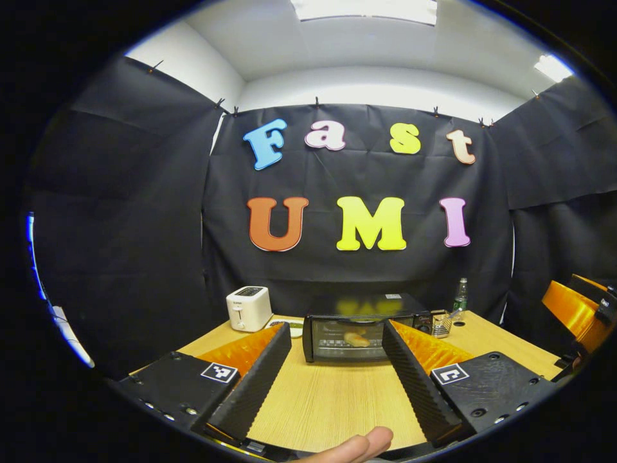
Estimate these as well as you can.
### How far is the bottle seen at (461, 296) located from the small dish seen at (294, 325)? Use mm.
645 mm.

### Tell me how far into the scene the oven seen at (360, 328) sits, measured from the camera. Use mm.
428 mm.

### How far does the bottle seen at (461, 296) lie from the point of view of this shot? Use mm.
576 mm.

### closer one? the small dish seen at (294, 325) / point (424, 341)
Point (424, 341).

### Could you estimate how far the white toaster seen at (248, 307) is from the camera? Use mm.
619 mm.

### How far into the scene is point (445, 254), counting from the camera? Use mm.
795 mm.

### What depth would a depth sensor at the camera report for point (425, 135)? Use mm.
947 mm.

